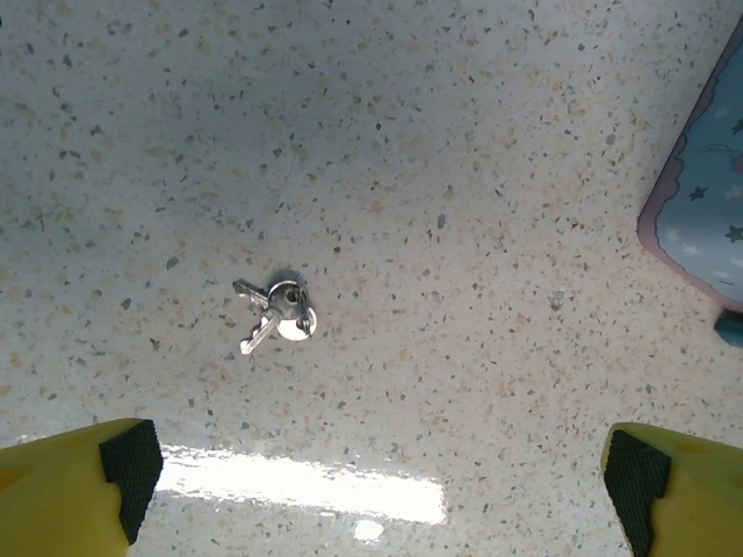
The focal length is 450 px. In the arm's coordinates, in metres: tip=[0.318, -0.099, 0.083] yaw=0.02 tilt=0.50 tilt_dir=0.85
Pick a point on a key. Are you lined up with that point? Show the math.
Key: at (275, 313)
Going straight down, the gripper lands at: (309, 352)
Error right in the picture ~ -0.012 m
Error up in the picture ~ 0.015 m
Picture right, in the arm's axes = (cos(yaw), sin(yaw)) = (cos(0.02), sin(0.02)) = (1.000, 0.020)
Picture up, in the arm's axes = (-sin(yaw), cos(yaw)) = (-0.020, 1.000)
Move = error right * picture right + error up * picture up = -0.012 * (1.000, 0.020) + 0.015 * (-0.020, 1.000) = (-0.012, 0.015) m
Target = tip + move = (0.318, -0.099) + (-0.012, 0.015) = (0.306, -0.084) m
Distance to move = sqrt((-0.012)**2 + 0.015**2) = 0.019 m
Lined up (within 0.02 m)? 0.019 < 0.02, so yes
